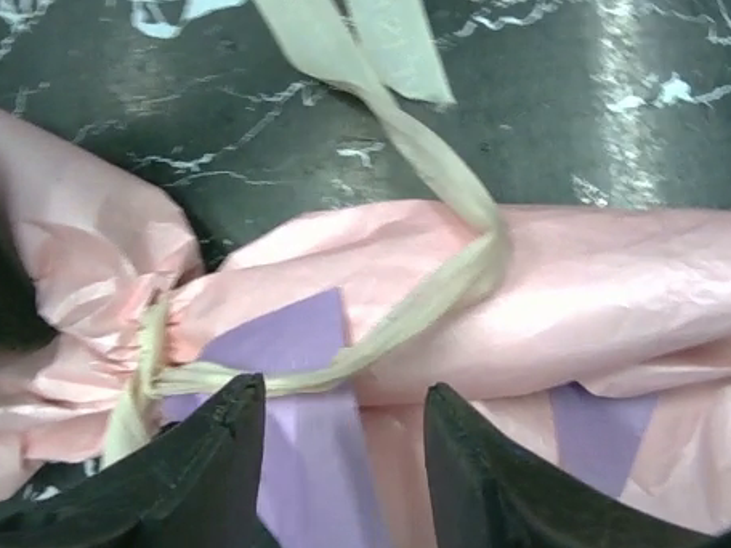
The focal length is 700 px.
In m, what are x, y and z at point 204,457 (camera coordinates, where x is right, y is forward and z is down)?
(-0.023, 0.095, 0.026)

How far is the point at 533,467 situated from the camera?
0.308 ft

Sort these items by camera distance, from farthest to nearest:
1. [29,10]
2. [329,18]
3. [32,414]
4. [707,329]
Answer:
[29,10] → [329,18] → [32,414] → [707,329]

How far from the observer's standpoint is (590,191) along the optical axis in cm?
24.1

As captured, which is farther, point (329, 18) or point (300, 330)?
point (329, 18)

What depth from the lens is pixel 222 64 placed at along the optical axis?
0.267m

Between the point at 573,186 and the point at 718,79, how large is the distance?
5.8cm

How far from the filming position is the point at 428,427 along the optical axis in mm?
135

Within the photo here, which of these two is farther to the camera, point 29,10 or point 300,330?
point 29,10

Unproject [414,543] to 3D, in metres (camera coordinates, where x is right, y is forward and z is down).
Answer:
(0.013, 0.181, 0.072)

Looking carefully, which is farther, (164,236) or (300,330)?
(164,236)

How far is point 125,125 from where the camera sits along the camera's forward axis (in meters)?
0.273

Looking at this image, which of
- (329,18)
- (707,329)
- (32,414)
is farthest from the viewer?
(329,18)

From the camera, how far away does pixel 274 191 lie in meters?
0.261

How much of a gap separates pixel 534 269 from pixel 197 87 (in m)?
0.159

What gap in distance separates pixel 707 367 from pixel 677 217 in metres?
0.041

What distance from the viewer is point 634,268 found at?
0.168 meters

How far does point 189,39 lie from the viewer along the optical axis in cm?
26.9

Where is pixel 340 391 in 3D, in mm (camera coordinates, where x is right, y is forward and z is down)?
(-6, 174, 30)

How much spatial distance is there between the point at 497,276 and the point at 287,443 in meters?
0.068

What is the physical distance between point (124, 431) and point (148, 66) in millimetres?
143

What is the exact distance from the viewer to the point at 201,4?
10.59 inches

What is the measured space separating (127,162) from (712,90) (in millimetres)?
213
